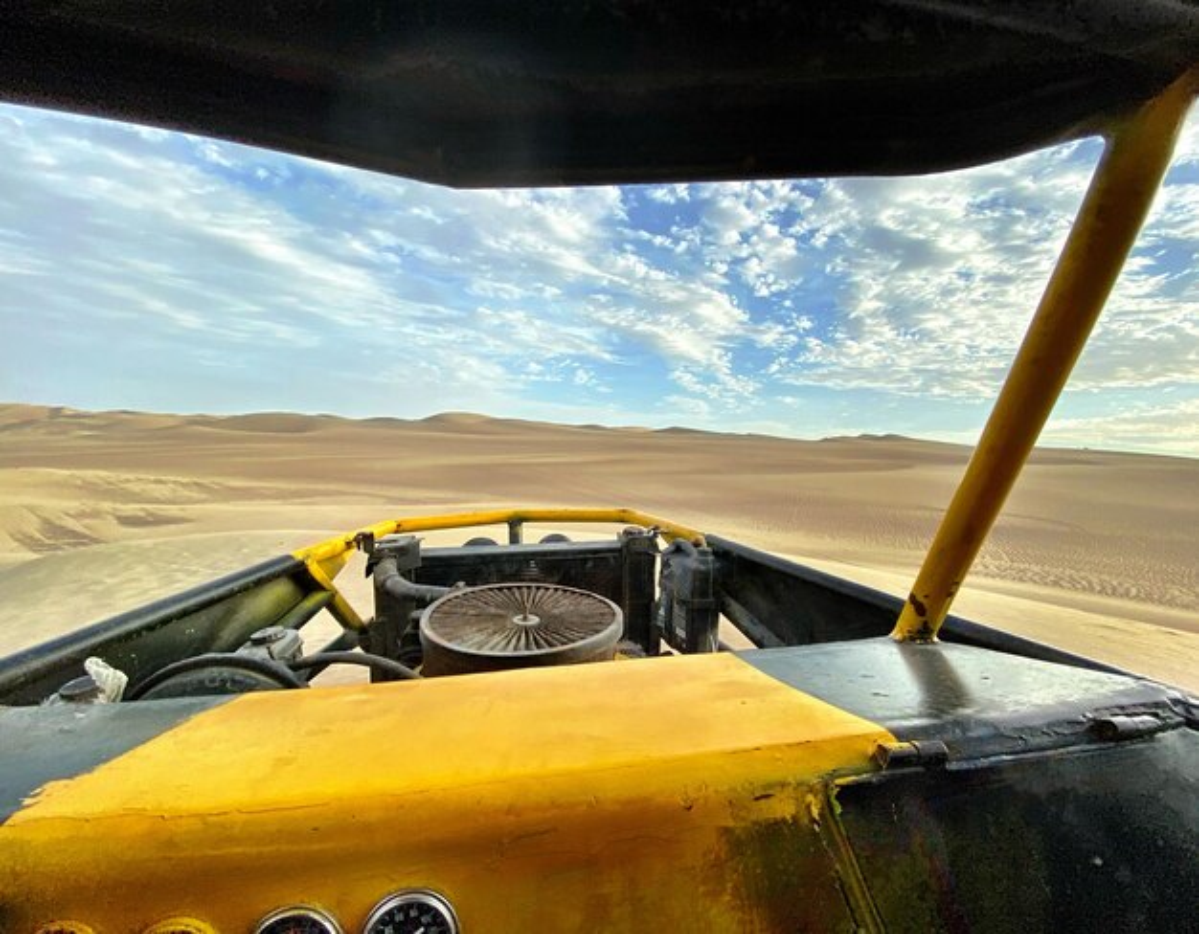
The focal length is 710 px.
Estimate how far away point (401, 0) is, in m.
0.47
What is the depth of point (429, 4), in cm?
47.6
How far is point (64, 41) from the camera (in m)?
0.48
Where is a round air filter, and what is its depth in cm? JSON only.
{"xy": [518, 628], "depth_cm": 125.5}
